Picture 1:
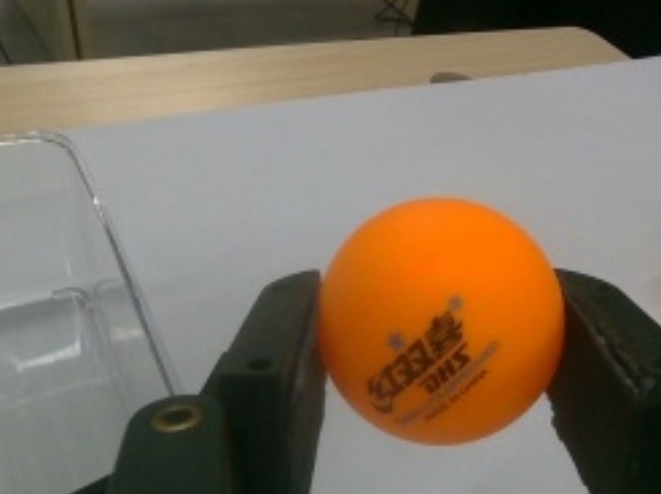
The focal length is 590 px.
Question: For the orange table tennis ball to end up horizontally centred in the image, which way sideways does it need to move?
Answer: left

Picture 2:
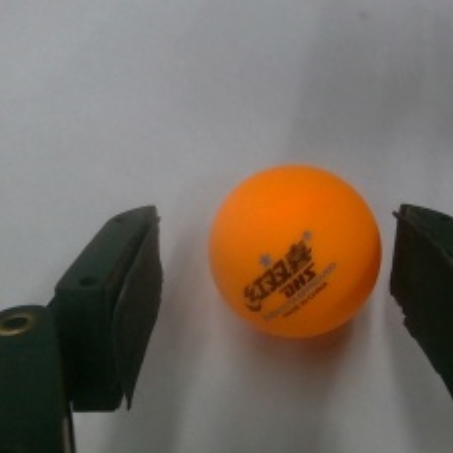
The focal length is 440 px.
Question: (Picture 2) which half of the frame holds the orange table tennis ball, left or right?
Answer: right

